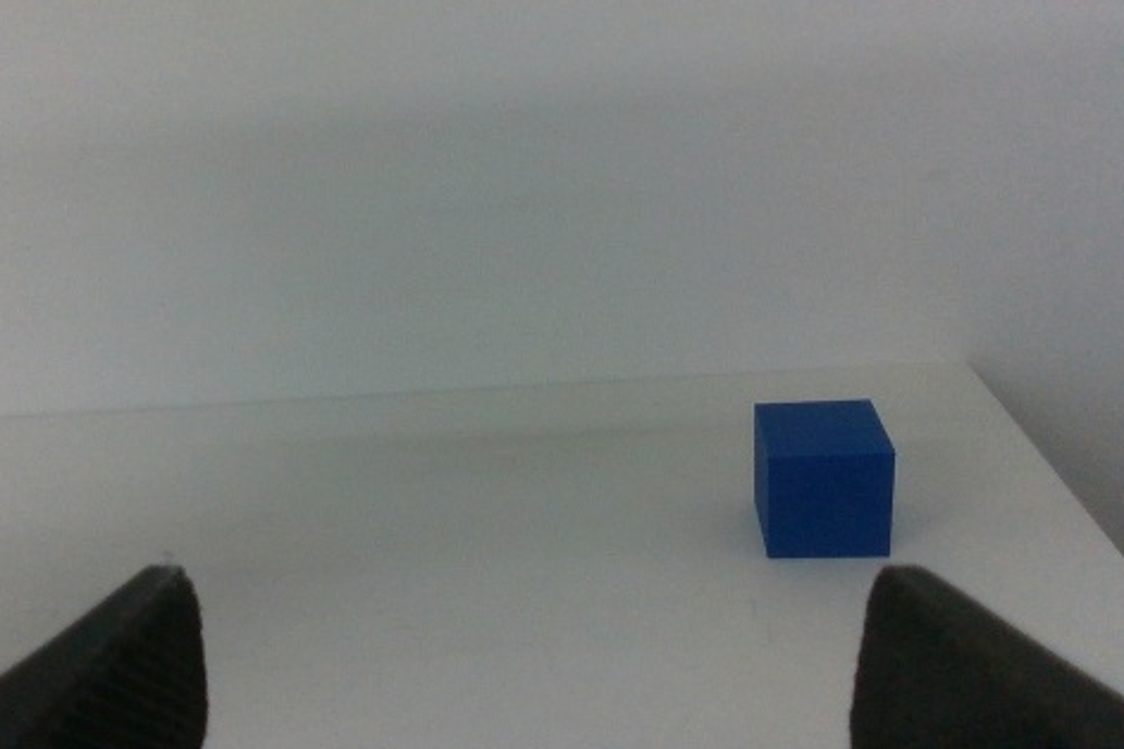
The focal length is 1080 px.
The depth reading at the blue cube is forty-five centimetres.
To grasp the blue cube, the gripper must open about five centimetres.
